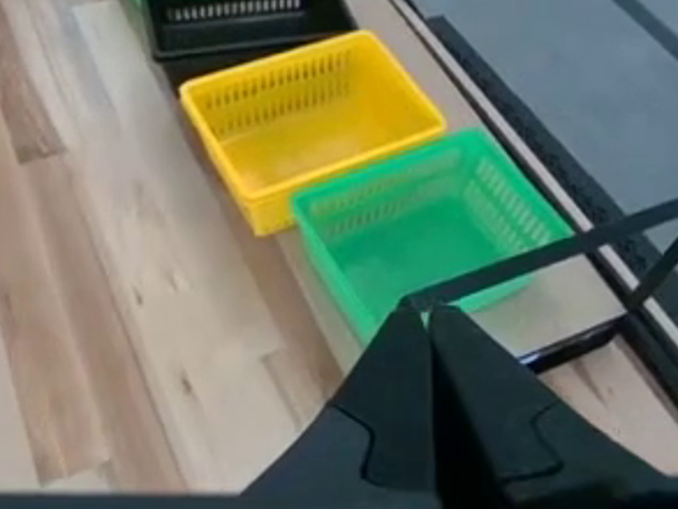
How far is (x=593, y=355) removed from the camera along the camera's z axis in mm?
543

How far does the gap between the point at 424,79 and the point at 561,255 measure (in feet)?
1.031

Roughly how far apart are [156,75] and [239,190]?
0.258 metres

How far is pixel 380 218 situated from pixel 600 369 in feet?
0.618

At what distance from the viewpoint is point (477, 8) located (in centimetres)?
217.0

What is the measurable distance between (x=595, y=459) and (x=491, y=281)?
29.6 centimetres

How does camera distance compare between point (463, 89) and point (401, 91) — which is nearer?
point (401, 91)

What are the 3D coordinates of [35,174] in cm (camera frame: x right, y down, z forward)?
(-24.1, -6.4, 59.6)

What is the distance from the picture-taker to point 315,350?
52.9 centimetres

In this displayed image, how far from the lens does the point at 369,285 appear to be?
0.527m

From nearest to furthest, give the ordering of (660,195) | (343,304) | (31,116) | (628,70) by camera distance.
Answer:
(343,304) → (31,116) → (660,195) → (628,70)

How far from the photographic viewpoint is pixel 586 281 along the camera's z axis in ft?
1.748

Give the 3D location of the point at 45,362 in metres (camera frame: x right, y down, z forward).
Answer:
(-0.196, 0.071, 0.506)

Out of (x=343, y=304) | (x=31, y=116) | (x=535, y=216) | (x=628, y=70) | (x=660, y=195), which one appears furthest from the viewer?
(x=628, y=70)

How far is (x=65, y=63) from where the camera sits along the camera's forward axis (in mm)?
674

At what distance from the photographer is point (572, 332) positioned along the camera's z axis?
1.664 feet

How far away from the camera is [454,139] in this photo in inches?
20.08

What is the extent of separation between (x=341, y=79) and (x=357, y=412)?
52.5cm

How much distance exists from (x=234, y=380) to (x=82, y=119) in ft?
0.916

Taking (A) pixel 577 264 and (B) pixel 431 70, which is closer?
(A) pixel 577 264

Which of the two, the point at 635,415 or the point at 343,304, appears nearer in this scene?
the point at 343,304

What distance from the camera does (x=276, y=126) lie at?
58.0 cm

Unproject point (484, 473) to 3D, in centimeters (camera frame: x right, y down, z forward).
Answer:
(1.3, 2.0, 7.0)
